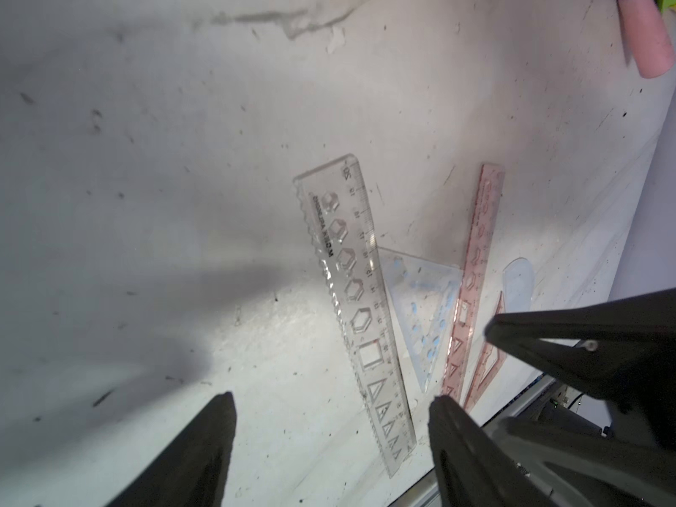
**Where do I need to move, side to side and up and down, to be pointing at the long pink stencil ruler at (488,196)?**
Adjust 10.3 centimeters to the right and 3.1 centimeters up.

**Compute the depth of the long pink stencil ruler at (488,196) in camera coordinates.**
Maybe 19.4 centimeters.

